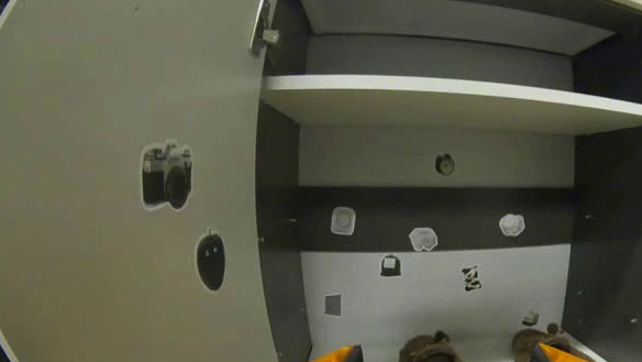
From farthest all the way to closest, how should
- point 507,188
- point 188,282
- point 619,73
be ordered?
point 507,188, point 619,73, point 188,282

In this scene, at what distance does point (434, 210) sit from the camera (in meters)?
0.53

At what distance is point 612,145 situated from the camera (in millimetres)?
373

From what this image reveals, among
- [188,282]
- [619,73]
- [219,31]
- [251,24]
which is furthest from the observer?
[619,73]

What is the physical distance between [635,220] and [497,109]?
26.3 cm

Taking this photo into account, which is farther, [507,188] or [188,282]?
[507,188]

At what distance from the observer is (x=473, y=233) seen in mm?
525

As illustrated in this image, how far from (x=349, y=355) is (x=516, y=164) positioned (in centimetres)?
49.3

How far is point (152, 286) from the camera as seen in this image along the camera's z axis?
14.7 cm

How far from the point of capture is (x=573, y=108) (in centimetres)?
28.5

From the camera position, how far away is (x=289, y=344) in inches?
16.53

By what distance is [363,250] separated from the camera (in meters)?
0.56

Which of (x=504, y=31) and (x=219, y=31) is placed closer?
(x=219, y=31)

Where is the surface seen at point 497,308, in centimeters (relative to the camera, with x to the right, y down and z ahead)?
(29.7, 26.1, 52.4)

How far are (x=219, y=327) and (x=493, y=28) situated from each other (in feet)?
1.73

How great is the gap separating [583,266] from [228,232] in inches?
21.53

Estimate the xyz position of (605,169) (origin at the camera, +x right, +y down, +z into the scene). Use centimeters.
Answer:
(41.5, -2.4, 39.5)

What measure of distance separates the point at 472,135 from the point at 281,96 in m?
0.33

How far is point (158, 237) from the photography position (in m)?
0.16

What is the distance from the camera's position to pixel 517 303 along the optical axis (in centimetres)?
51.7

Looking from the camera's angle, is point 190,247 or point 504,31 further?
point 504,31

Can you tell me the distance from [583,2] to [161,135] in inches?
17.10

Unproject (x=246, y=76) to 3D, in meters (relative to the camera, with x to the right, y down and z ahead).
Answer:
(-0.065, -0.092, 0.269)
